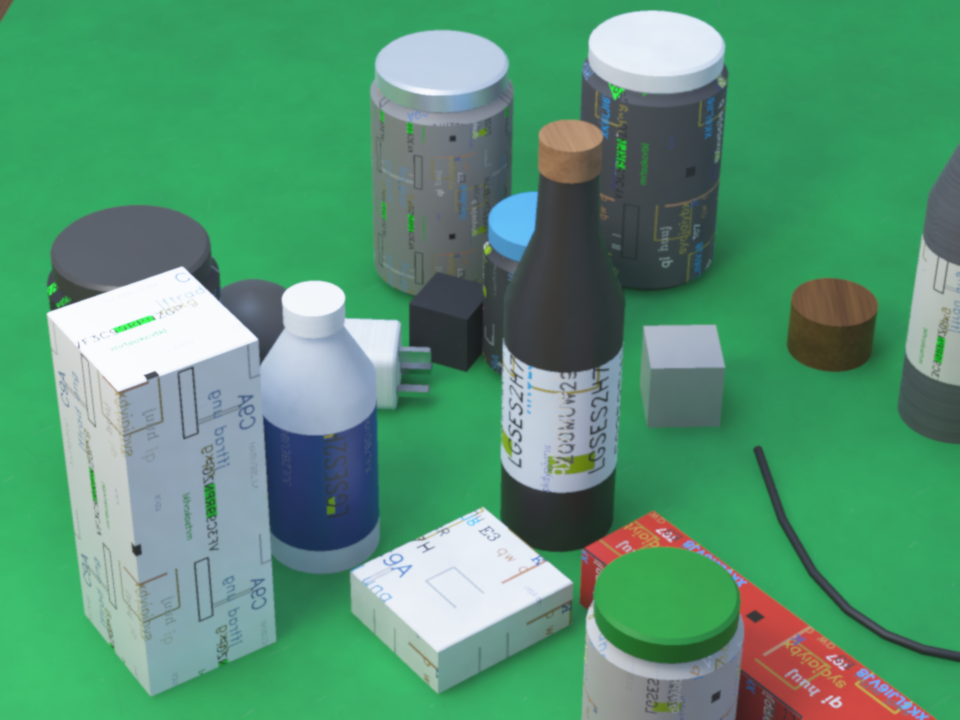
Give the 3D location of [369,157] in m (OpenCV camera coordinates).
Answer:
(-0.073, -0.134, 1.486)

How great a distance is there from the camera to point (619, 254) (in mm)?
1343

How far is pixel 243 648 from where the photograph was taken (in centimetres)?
109.3

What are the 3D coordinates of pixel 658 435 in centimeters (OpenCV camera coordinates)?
(9.9, 4.2, 124.4)

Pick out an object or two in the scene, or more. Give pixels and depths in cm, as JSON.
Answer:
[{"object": "jar", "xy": [663, 639], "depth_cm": 97.0}]

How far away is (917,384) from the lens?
1.233m

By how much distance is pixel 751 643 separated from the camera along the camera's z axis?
3.454 feet

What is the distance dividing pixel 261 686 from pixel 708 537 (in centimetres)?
25.2

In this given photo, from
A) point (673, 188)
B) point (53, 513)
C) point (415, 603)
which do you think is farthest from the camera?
point (673, 188)

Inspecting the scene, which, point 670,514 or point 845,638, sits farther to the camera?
point 670,514

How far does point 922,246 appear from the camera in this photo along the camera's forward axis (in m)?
1.199

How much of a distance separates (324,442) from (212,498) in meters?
0.085

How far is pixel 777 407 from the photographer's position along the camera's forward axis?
126.6 cm

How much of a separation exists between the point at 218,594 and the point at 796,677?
0.274 meters

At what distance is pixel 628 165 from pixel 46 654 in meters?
0.446

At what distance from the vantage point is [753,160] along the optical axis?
4.881 feet

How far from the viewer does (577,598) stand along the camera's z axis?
1.133 metres

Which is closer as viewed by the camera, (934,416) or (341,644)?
(341,644)
